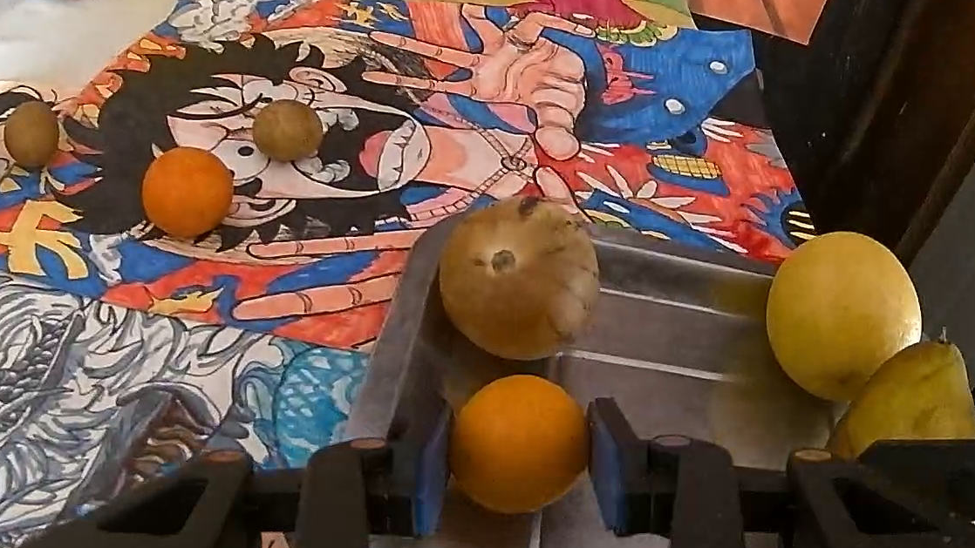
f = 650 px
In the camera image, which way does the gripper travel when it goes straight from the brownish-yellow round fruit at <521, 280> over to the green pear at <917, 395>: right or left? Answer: right
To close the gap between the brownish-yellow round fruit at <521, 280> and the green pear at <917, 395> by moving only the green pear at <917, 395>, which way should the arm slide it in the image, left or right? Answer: left
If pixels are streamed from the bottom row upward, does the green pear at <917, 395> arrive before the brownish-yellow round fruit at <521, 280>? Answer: yes
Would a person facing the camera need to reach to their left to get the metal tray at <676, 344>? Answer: yes
